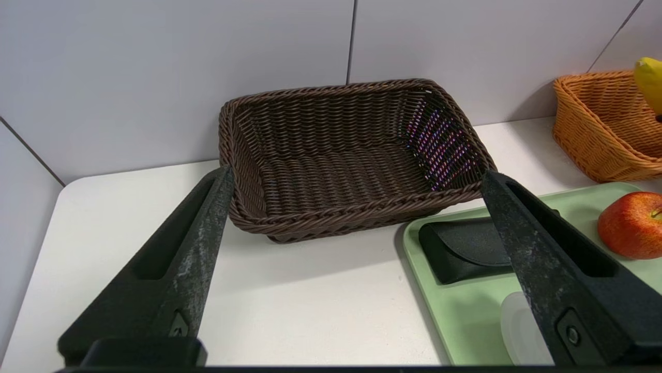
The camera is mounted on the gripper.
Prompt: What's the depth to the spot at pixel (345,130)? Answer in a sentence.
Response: The depth is 47.9 cm.

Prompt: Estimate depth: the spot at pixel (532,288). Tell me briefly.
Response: Around 9.4 cm.

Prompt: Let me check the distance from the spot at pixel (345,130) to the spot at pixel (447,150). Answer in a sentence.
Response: That's roughly 14.3 cm.

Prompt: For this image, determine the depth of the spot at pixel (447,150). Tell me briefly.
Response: 43.6 cm or so.

